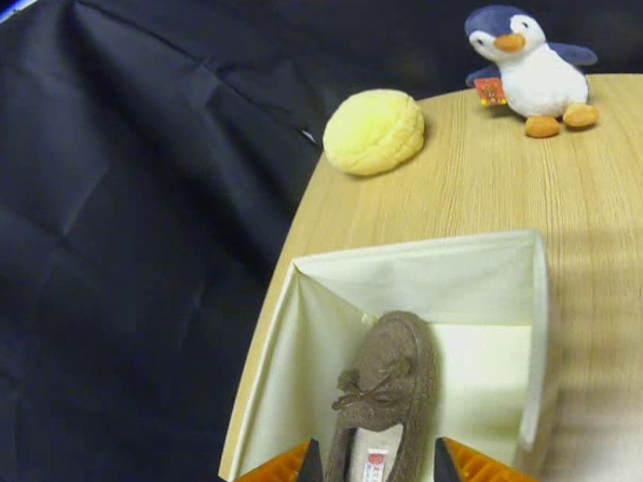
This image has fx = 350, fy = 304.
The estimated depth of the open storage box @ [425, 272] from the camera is twenty-five centimetres.
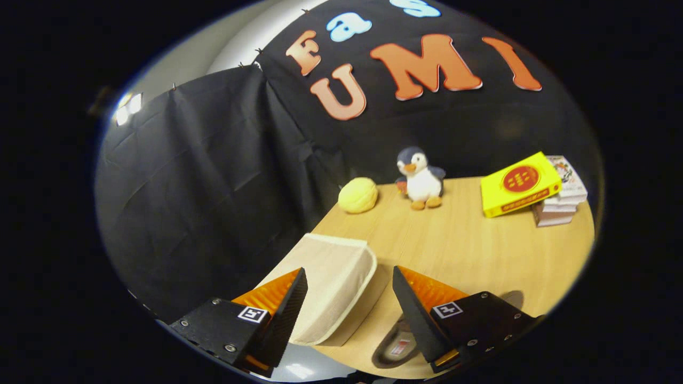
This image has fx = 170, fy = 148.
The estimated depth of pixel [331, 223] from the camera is seventy-five centimetres.
